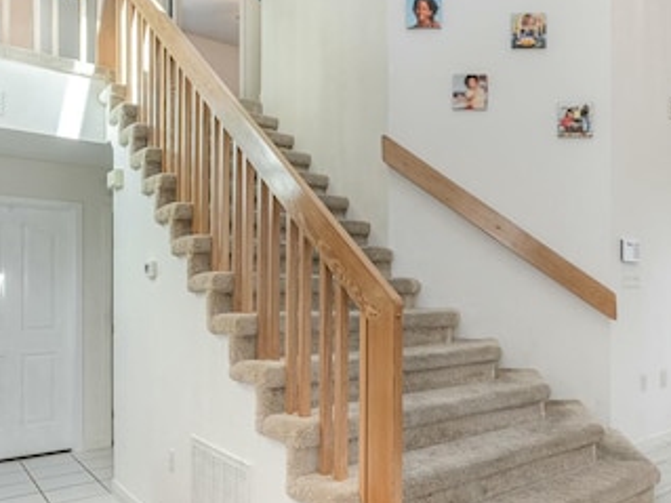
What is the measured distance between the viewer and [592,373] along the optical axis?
3363 millimetres

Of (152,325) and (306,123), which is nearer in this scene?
(152,325)

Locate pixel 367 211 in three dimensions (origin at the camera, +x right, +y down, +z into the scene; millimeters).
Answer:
(230, -251, 4072)

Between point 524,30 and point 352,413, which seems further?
point 524,30

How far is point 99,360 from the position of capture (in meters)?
5.57

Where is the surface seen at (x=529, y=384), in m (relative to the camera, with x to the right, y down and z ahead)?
(0.99, 0.68, 3.00)

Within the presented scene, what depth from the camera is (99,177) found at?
18.6 ft

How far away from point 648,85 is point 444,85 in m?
1.30

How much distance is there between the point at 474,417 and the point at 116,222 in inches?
98.9

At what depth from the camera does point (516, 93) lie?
3.67m

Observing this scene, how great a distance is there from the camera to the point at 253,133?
259 cm

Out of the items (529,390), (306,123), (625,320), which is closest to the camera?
(529,390)

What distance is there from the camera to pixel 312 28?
4.73m

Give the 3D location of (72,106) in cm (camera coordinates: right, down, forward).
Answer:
(-158, -89, 441)

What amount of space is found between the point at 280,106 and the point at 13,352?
2.78 metres

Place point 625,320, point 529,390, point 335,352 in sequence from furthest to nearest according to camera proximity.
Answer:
point 625,320 > point 529,390 > point 335,352

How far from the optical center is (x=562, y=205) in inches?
139

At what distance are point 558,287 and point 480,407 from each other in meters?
1.05

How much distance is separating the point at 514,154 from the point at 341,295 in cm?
198

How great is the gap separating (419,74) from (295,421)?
2.42 m

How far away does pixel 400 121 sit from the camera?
3907mm

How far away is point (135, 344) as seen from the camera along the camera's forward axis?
3754mm

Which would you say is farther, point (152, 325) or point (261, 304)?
point (152, 325)
